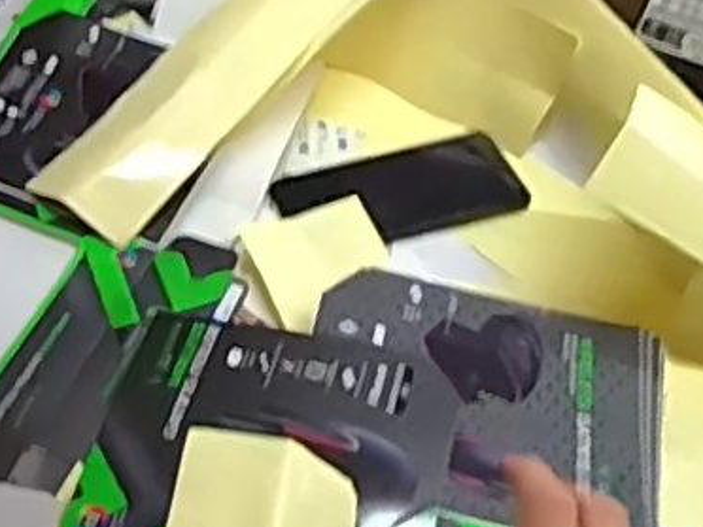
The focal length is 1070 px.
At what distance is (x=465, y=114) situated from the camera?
79.5 cm

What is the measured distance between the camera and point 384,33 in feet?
2.664

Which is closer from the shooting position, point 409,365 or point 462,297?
point 409,365

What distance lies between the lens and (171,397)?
1.913 feet

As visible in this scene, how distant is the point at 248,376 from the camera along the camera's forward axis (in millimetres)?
593

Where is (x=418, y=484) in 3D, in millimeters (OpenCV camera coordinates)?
(30, 108, 541)

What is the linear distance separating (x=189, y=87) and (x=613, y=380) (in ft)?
1.045

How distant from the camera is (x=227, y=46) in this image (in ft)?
2.410

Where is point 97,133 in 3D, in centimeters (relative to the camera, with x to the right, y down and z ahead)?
(-17.2, -8.8, 70.5)

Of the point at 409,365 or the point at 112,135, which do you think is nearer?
the point at 409,365

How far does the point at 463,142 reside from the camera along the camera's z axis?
0.778m

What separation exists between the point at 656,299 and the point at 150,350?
1.057ft

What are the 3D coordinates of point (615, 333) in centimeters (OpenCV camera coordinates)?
(14.6, 4.0, 65.5)

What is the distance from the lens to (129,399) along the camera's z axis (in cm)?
58.2

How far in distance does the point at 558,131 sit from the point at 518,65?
0.183 ft

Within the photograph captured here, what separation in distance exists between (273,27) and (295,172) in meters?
0.102

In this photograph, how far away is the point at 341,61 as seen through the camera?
32.01 inches

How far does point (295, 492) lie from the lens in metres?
0.489

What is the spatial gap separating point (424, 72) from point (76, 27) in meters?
0.258

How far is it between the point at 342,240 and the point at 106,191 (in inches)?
6.25
